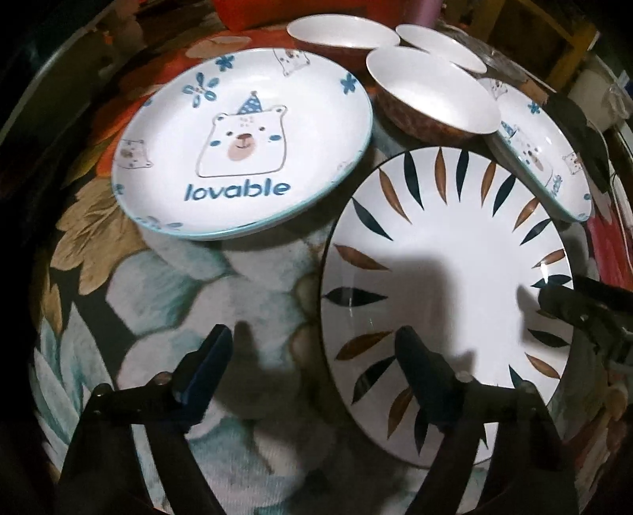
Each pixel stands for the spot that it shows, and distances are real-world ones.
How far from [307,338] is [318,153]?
116mm

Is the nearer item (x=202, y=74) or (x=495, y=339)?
(x=495, y=339)

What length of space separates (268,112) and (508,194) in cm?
19.8

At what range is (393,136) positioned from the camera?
17.0 centimetres

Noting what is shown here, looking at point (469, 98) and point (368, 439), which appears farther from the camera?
point (469, 98)

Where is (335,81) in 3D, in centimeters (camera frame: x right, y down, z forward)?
(1.5, -13.9, 14.9)

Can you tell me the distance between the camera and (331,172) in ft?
0.46

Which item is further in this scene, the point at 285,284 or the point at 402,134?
the point at 402,134

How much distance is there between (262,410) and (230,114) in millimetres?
213

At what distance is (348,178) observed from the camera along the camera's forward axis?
15.7cm

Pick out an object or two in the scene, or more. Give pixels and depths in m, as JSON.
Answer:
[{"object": "flowered tablecloth", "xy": [178, 285], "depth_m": 0.135}]

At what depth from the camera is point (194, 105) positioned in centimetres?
16.3

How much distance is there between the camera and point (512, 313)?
0.13m

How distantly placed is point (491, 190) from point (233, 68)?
0.24 metres

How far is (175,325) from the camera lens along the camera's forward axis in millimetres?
129

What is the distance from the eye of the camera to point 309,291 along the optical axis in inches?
5.38

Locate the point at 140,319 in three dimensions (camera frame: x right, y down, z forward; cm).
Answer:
(-11.7, 3.7, 12.9)

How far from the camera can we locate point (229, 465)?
106 mm
